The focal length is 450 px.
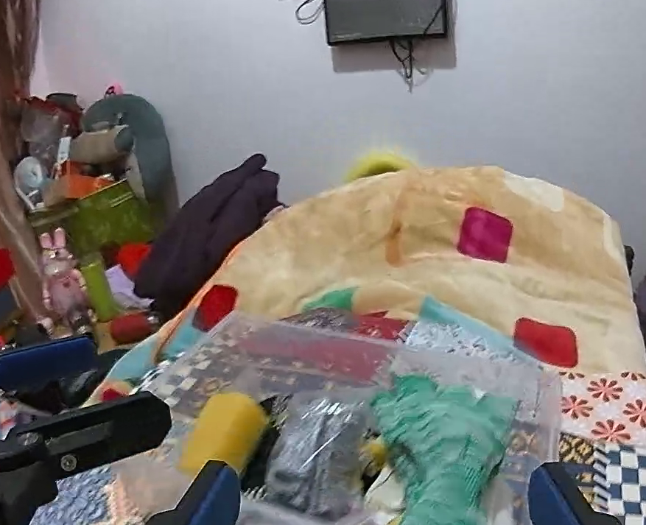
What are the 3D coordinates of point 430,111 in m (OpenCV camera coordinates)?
(0.344, -0.522, 1.459)

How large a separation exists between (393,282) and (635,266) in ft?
4.170

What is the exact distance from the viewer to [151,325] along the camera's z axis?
0.968 m

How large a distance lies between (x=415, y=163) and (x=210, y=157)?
0.824m

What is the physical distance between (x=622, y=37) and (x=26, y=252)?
7.533 feet

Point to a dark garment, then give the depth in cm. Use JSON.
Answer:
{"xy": [218, 219], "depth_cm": 95.9}

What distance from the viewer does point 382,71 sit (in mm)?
1455

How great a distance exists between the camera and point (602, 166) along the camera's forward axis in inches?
51.29

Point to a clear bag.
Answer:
[321,456]

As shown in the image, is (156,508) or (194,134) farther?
(194,134)

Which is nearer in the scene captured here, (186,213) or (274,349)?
(274,349)

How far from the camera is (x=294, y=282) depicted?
2.486ft

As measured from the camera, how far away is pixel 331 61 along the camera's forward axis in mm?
1500

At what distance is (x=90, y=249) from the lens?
157.5cm

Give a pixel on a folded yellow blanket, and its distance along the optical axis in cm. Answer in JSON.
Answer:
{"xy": [432, 263], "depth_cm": 68.0}

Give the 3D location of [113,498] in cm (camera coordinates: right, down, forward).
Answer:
(-16.5, 16.7, 28.5)

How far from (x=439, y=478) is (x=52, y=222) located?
1.805 meters

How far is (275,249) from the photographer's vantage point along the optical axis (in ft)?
2.774

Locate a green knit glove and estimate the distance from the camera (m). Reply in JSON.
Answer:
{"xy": [446, 449], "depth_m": 0.195}

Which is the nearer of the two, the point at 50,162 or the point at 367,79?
the point at 367,79

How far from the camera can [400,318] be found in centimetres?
53.7
